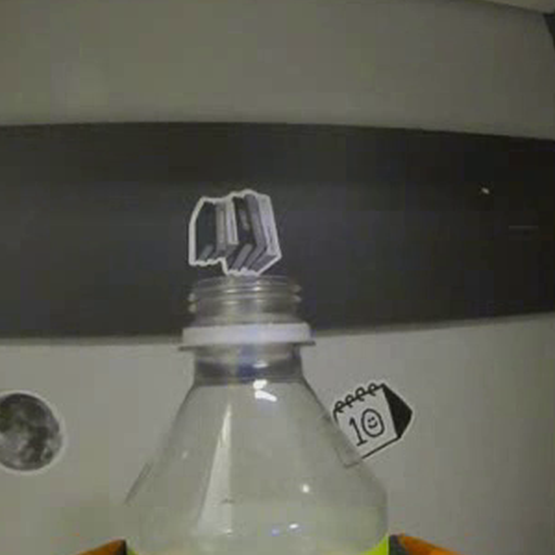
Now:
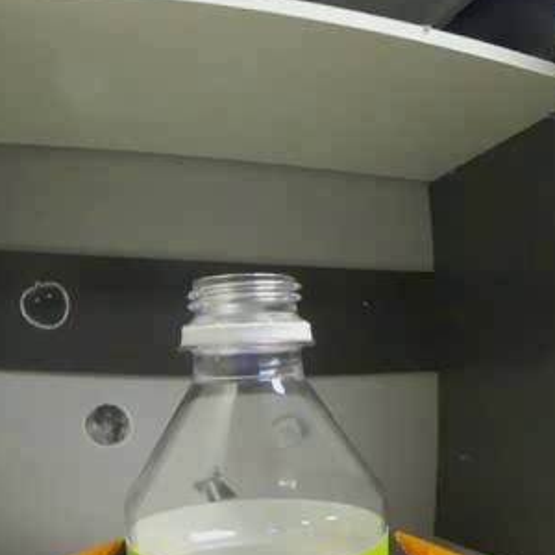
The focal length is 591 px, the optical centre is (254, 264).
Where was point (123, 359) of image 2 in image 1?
[47, 315]
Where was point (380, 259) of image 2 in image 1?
[494, 121]
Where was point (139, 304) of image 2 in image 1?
[85, 208]
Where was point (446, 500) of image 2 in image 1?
out of view
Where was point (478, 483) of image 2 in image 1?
out of view
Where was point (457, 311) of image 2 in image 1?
out of view
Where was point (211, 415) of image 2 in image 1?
moved
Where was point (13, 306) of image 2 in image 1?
out of view
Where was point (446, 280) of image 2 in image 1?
out of view
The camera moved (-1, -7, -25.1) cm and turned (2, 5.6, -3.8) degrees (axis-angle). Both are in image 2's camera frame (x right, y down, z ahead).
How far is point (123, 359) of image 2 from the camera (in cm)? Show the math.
In image 1: (47, 315)
Lens distortion: too large to triangulate
Depth by eye ≈ 51.0 cm
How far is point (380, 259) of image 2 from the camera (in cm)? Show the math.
In image 1: (494, 121)
Lens distortion: too large to triangulate
Depth by eye ≈ 59.7 cm
